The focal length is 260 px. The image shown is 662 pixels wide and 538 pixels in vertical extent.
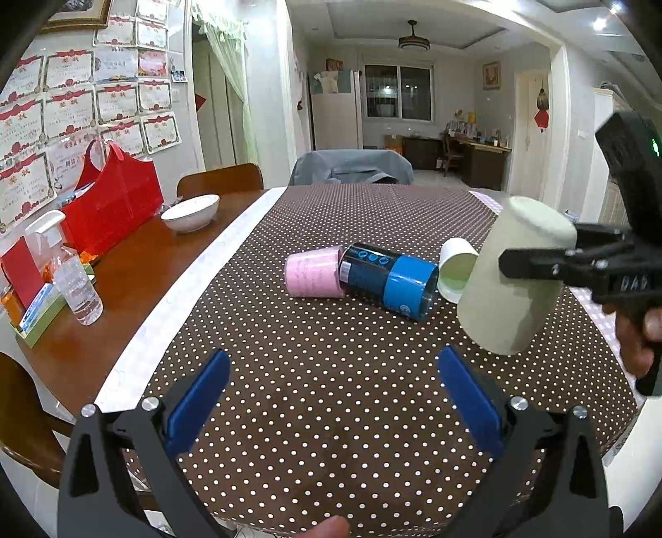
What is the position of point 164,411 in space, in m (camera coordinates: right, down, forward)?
(-0.054, 0.043, 0.060)

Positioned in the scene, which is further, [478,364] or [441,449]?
[478,364]

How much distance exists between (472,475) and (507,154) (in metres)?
4.301

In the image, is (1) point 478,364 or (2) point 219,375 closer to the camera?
(2) point 219,375

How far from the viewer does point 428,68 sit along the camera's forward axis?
3.317 metres

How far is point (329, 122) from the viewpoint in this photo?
3.280m

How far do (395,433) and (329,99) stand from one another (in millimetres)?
3967

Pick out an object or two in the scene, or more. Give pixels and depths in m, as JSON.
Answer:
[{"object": "refrigerator", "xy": [335, 110], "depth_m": 3.153}, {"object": "dotted tablecloth", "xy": [331, 352], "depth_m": 0.254}, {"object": "round wooden table", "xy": [137, 265], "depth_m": 0.448}, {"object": "counter", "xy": [331, 373], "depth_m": 0.233}]

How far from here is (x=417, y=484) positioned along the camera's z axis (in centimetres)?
13.4

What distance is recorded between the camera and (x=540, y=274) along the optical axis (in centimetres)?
10.9

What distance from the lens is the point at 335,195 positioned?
0.673 m

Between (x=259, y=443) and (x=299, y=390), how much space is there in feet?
0.209

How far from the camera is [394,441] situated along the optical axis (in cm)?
16.8

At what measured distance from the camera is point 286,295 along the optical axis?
13.23 inches

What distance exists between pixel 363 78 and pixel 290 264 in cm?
504.1

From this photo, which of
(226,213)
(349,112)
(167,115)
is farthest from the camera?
(349,112)

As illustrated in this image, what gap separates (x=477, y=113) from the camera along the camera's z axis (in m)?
3.472

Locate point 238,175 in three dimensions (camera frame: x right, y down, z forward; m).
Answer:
(-0.383, -0.417, 0.933)
